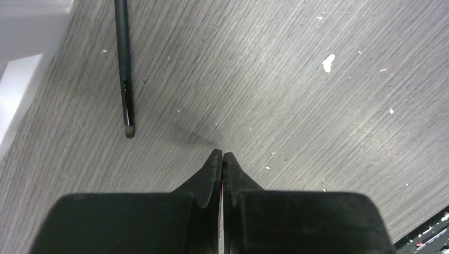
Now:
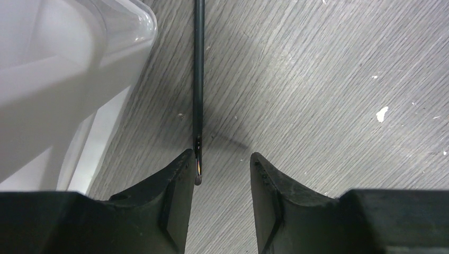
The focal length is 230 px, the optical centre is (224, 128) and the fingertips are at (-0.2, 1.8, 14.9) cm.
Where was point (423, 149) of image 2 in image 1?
[371, 106]
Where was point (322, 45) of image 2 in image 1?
out of view
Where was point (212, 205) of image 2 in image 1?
[150, 164]
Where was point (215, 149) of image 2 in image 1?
[148, 96]
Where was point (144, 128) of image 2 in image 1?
[63, 67]
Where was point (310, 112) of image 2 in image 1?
[252, 56]
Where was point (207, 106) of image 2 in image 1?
[135, 42]
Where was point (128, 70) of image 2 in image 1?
out of view
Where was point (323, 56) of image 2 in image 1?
out of view
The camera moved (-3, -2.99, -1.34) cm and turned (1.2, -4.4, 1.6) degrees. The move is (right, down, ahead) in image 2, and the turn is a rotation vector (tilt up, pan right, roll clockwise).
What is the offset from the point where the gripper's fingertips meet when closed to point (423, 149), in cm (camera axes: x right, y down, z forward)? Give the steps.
In image 1: (371, 106)
Lens distortion: small
Without the rotation = (371, 106) rotated by (-1.2, 4.4, -1.6) degrees = (396, 105)
Shift in y = 105 − 149 = -44 px
Pixels from centre = 105 − 128 = -23 px
Depth = (focal length × move down − pixels from centre × move ahead) / shift = (230 × (-2.99) − (-23) × (-1.34)) / (-44) = (-687.7 − 30.82) / (-44) = -718.52 / (-44) = 16.3 cm
Right of the camera ≈ 14.3 cm
Down from the camera ≈ 1.5 cm
Offset = (right, down, depth) − fingertips = (14.3, 1.5, 16.3) − (-0.2, 1.8, 14.9) = (14.5, -0.3, 1.4) cm
Between the fingers? no
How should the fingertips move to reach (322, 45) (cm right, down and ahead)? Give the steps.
In image 1: out of view, so can't triangulate
Depth by eye ≈ 12.9 cm
Right of the camera = (x − centre x) × depth / focal length = (322 − 224) × 12.9 / 230 = 5.5 cm
Down from the camera = (y − centre y) × depth / focal length = (45 − 128) × 12.9 / 230 = -4.7 cm
Offset = (right, down, depth) − fingertips = (5.5, -4.7, 12.9) − (-0.2, 1.8, 14.9) = (5.7, -6.5, -2.0) cm
Between the fingers? no
